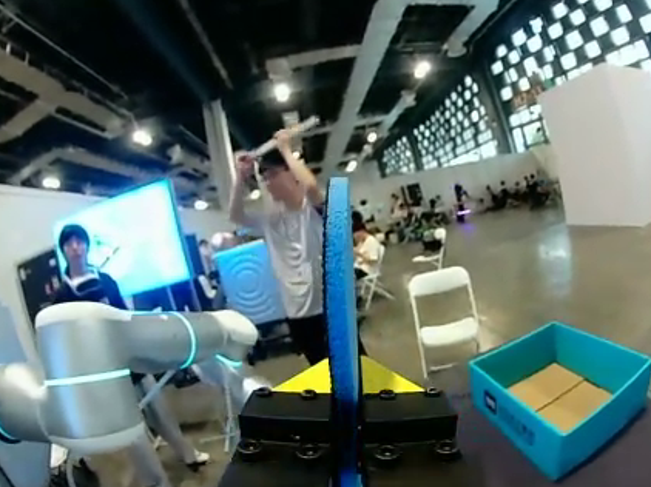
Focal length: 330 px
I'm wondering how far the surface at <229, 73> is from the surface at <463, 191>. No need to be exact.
Around 19 feet.

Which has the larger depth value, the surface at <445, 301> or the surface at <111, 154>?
The surface at <111, 154>.

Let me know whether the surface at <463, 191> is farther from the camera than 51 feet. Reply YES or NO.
NO.

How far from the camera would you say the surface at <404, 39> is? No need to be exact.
Around 19 feet.

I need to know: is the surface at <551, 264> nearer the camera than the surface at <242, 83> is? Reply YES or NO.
YES.

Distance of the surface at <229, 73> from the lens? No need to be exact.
Around 19 feet.

